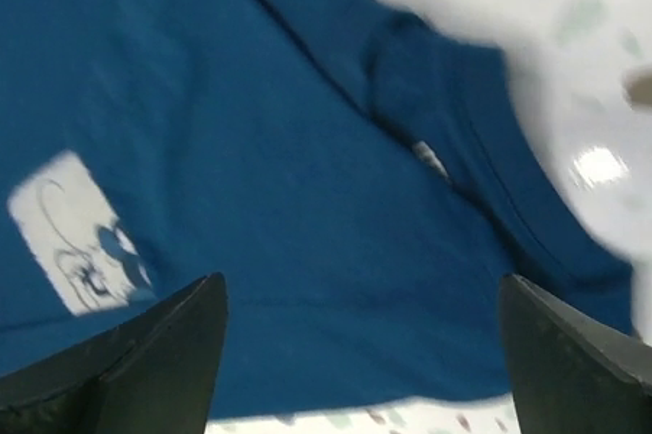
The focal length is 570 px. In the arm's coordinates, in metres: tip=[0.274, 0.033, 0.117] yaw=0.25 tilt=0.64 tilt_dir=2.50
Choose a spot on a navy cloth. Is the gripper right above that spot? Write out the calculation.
Navy cloth: at (162, 23)
Going straight down, the gripper lands at: (470, 173)
Error right in the image ~ -0.152 m
Error up in the image ~ 0.055 m
Image right, in the arm's axes = (cos(yaw), sin(yaw)) = (cos(0.25), sin(0.25)) = (0.969, 0.247)
Image up, in the arm's axes = (-sin(yaw), cos(yaw)) = (-0.247, 0.969)
Move = error right * image right + error up * image up = -0.152 * (0.969, 0.247) + 0.055 * (-0.247, 0.969) = (-0.161, 0.016) m
New position = tip + move = (0.274, 0.033) + (-0.161, 0.016) = (0.113, 0.049) m
Distance to move = sqrt((-0.161)**2 + 0.016**2) = 0.162 m
Lined up (within 0.02 m)? 0.162 >= 0.02, so no
